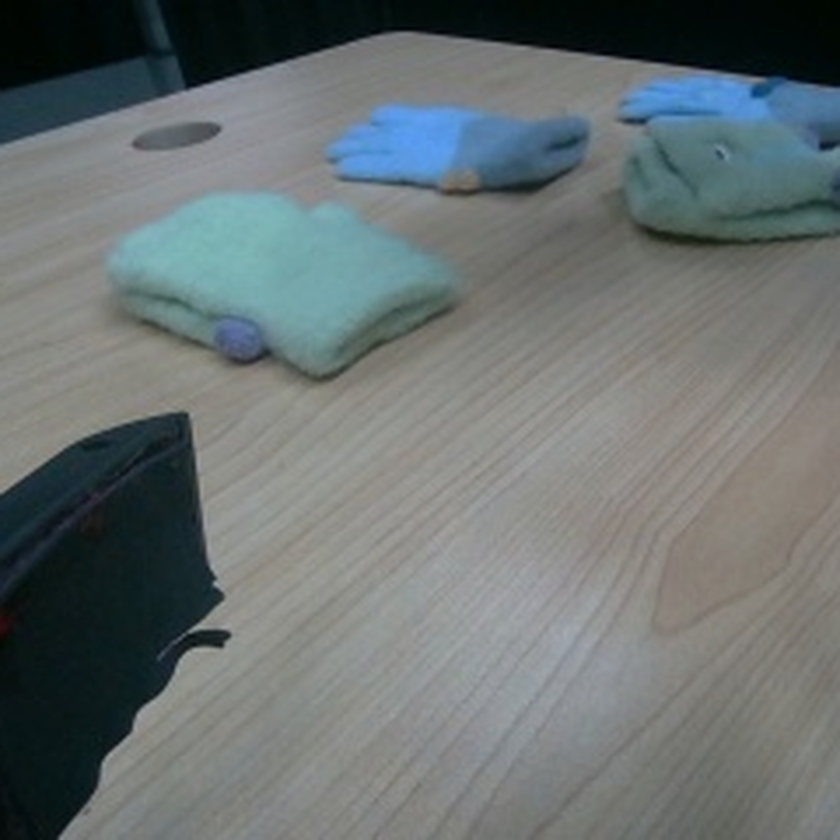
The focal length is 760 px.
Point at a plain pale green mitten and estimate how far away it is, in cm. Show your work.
Position in the image: (271, 271)
Endpoints: (120, 243), (431, 314)
Apparent size = √((431 - 120)² + (314 - 243)²) = 319 px
Physical size ≈ 11.1 cm
Distance from the camera = focal length × physical size / apparent size = 760 × 11.1 / 319 = 26.4 cm
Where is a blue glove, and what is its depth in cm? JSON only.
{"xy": [456, 148], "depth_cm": 35.1}
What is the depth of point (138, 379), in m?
0.23
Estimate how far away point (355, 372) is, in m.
0.23
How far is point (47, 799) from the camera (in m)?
0.06
